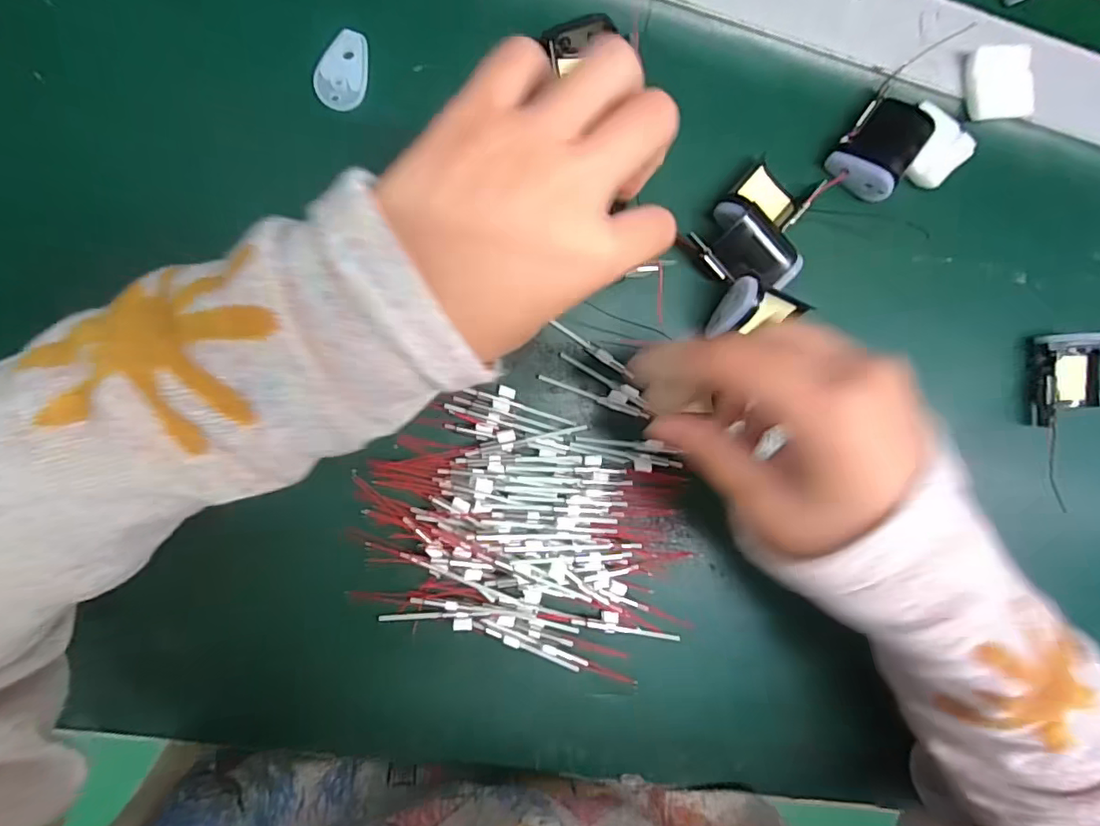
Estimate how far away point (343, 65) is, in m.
0.249
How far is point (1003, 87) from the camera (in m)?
0.290
